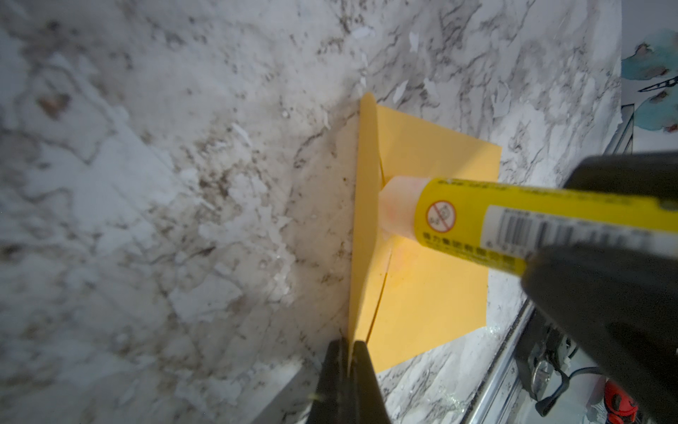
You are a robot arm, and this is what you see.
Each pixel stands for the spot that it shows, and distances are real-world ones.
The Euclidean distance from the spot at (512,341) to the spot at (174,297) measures 24 cm.
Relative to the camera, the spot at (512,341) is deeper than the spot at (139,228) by 13 cm.
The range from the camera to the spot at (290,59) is 7 cm.
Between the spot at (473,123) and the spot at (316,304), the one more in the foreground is the spot at (316,304).
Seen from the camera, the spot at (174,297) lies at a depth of 6 cm.
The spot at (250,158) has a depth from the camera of 7 cm.
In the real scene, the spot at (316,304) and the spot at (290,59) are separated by 8 cm, point to point.
